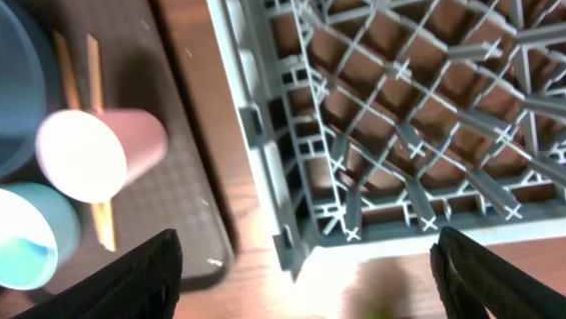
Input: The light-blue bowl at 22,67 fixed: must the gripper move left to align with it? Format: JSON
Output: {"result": true}
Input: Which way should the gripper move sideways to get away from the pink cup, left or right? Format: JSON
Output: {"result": "right"}
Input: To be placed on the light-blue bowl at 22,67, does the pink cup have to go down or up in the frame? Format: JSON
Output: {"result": "up"}
